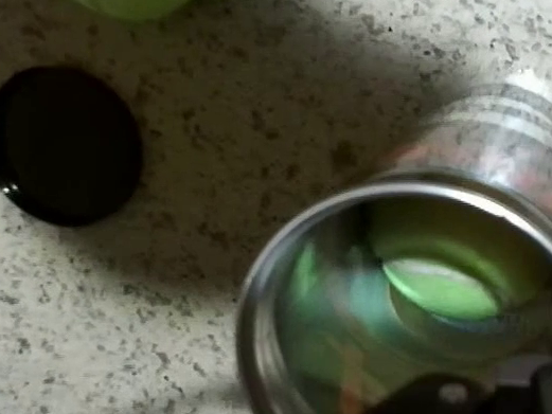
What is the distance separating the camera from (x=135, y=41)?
395 mm

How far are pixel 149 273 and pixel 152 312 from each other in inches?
0.84

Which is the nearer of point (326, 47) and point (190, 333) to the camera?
point (326, 47)

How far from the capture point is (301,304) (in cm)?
19.1

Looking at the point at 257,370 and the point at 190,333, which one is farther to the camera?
the point at 190,333

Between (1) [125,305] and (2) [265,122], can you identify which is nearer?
(2) [265,122]

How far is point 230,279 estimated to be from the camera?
0.407 metres

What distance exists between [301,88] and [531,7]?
0.112 metres

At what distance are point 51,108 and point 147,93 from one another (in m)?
0.046

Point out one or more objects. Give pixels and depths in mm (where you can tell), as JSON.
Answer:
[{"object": "clear printed can", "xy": [498, 156]}, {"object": "black disc", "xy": [63, 147], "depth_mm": 408}]

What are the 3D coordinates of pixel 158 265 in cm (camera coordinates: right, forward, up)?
(-5.8, 41.8, -3.0)

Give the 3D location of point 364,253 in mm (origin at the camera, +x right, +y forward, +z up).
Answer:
(24, 209, -12)

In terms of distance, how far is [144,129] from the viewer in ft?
1.322

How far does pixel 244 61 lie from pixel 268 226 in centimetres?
8.0

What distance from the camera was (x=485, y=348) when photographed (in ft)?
0.667

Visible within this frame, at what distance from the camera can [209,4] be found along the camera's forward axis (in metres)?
0.381

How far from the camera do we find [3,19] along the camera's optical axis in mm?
412

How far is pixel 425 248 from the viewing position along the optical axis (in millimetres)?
203
